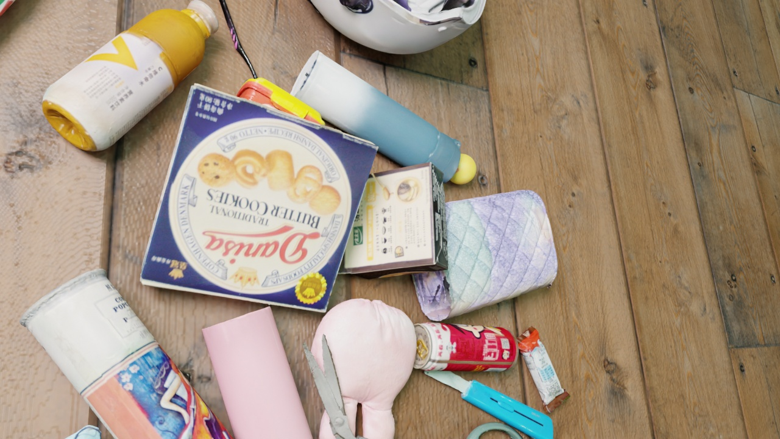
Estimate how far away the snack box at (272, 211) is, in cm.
53.4
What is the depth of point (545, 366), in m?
0.715
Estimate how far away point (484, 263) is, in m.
0.660
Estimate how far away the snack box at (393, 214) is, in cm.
62.1
